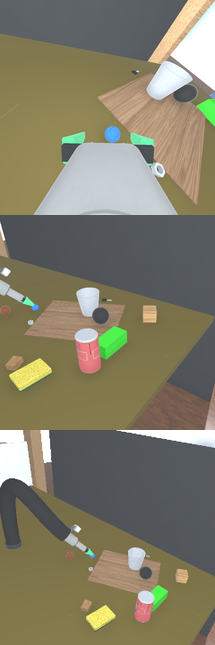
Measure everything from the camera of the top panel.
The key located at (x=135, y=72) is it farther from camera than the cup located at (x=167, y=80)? yes
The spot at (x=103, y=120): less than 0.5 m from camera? yes
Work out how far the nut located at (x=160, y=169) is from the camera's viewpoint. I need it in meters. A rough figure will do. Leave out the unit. 0.16
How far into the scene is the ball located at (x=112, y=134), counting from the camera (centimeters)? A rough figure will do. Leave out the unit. 15
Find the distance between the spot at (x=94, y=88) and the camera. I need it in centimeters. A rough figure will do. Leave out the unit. 24
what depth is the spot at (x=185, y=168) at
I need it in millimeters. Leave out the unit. 179
